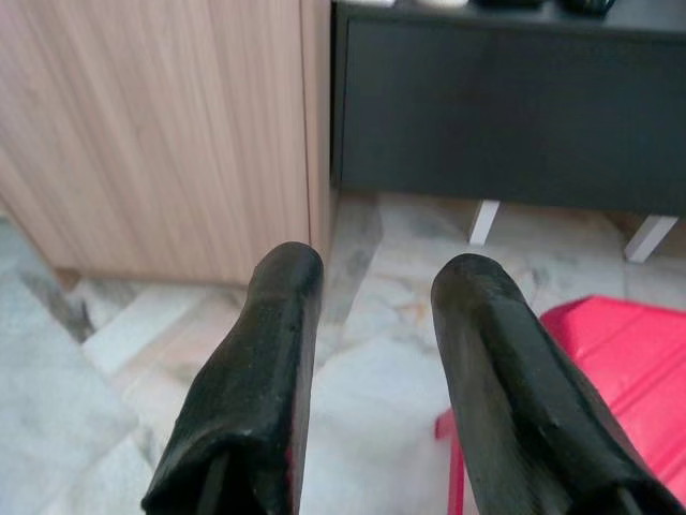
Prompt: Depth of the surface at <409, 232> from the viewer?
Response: 1151 millimeters

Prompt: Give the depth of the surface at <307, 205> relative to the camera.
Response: 725 millimeters

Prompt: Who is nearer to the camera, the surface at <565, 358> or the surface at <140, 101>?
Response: the surface at <565, 358>

